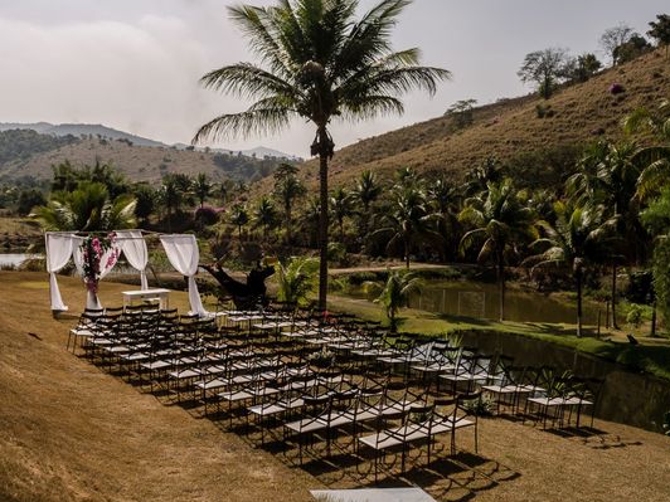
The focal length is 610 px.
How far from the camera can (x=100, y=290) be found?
28.1m

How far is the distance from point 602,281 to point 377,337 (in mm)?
24492

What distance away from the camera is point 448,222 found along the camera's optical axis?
49.1 metres

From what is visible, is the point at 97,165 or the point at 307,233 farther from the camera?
the point at 307,233

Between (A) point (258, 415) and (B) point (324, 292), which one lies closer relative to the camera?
(A) point (258, 415)

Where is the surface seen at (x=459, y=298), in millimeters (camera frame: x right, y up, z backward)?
(7163, -2766, -35155)

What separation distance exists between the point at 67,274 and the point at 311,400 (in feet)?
99.1

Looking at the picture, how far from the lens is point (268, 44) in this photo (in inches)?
766

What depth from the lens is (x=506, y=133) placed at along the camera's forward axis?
72.0 meters

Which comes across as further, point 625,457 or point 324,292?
point 324,292

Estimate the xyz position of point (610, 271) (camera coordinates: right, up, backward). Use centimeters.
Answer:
(1774, -130, -3944)

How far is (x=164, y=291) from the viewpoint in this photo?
22402 millimetres

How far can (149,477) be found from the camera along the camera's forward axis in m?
8.06

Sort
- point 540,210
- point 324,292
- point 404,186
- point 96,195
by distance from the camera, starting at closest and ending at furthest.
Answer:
point 324,292 < point 96,195 < point 540,210 < point 404,186

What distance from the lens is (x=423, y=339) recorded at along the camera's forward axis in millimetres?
17367

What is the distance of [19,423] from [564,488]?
7.48m

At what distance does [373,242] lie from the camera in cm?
5280

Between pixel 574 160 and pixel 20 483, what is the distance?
57.8 m

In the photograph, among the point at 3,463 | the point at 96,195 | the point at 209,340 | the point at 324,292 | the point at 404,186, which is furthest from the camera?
the point at 404,186

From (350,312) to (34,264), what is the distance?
1910 cm

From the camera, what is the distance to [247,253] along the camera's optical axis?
60.0 m

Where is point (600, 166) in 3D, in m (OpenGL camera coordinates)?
(12.04, 3.83, -27.78)

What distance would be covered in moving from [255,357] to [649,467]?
309 inches
